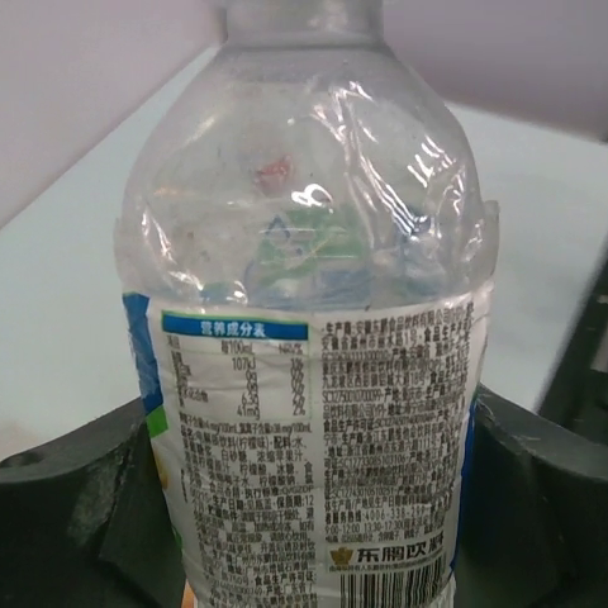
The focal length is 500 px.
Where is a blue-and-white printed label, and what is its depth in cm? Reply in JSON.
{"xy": [309, 380], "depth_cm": 7.9}
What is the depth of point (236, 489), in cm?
8.4
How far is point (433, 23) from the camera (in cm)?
68.5
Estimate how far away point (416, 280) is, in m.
0.078
